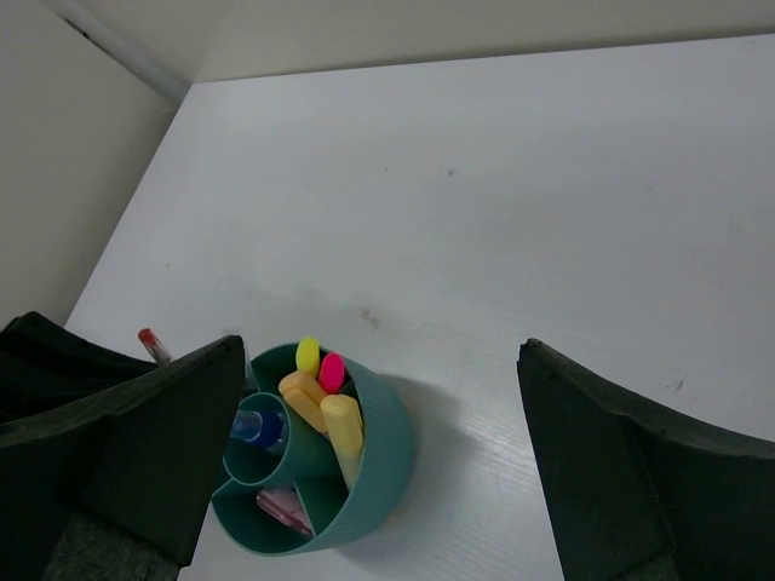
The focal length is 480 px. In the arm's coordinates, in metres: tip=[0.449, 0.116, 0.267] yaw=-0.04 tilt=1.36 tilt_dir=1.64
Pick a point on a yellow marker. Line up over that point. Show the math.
Yellow marker: at (308, 355)
Spot straight below the gripper: (551, 449)
Gap right in the picture ≈ -0.134 m
Gap up in the picture ≈ 0.058 m
Picture right, in the arm's axes = (cos(yaw), sin(yaw)) = (cos(-0.04), sin(-0.04)) = (0.999, -0.040)
Picture up, in the arm's axes = (-sin(yaw), cos(yaw)) = (0.040, 0.999)
Move = gap right · picture right + gap up · picture up = -0.134 · (0.999, -0.040) + 0.058 · (0.040, 0.999) = (-0.132, 0.063) m
Goal = tip + move = (0.449, 0.116) + (-0.132, 0.063) = (0.317, 0.179) m
Distance to move = √((-0.132)² + 0.063²) = 0.146 m
Lined up already (within 0.02 m)? 0.146 ≥ 0.02, so no
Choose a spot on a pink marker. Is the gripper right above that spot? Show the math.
Pink marker: at (332, 370)
Spot straight below the gripper: (551, 449)
Gap right in the picture ≈ -0.117 m
Gap up in the picture ≈ 0.045 m
Picture right, in the arm's axes = (cos(yaw), sin(yaw)) = (cos(-0.04), sin(-0.04)) = (0.999, -0.040)
Picture up, in the arm's axes = (-sin(yaw), cos(yaw)) = (0.040, 0.999)
Move = gap right · picture right + gap up · picture up = -0.117 · (0.999, -0.040) + 0.045 · (0.040, 0.999) = (-0.115, 0.050) m
Goal = tip + move = (0.449, 0.116) + (-0.115, 0.050) = (0.334, 0.166) m
Distance to move = √((-0.115)² + 0.050²) = 0.125 m
Lined up (within 0.02 m)? 0.125 ≥ 0.02, so no
